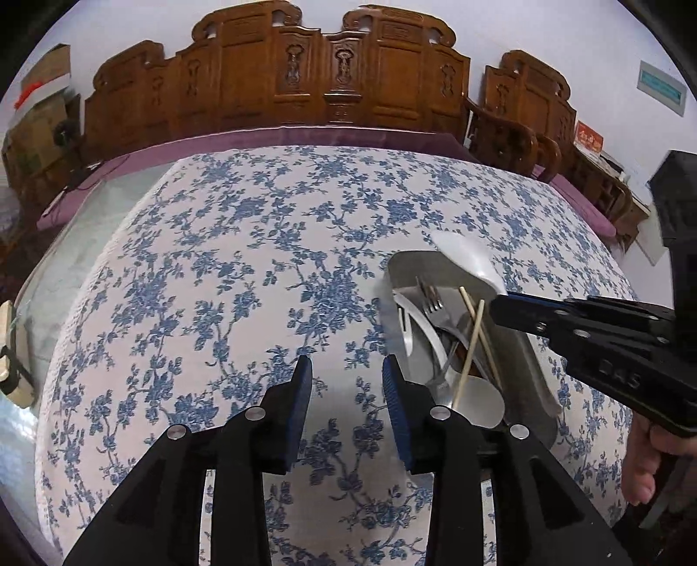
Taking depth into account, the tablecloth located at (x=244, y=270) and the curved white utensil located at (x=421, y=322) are 20.0 cm apart.
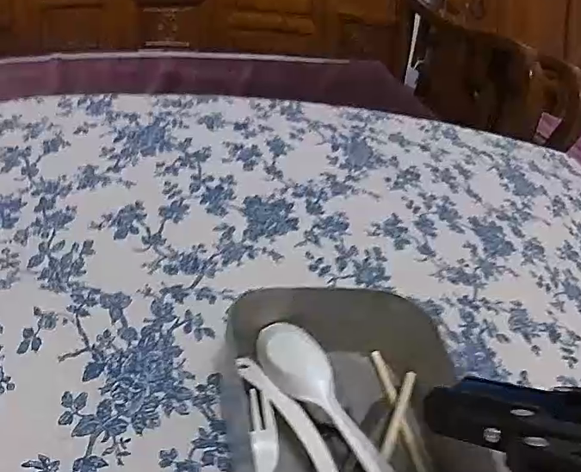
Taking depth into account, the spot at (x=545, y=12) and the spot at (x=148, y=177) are 143.4 cm apart.
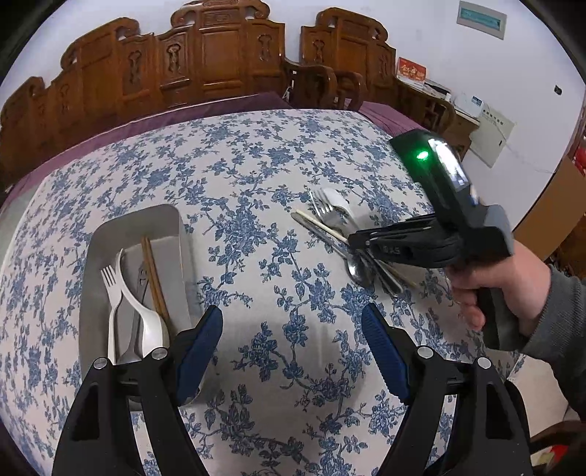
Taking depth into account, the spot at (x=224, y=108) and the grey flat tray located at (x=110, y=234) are 88.1 cm apart.
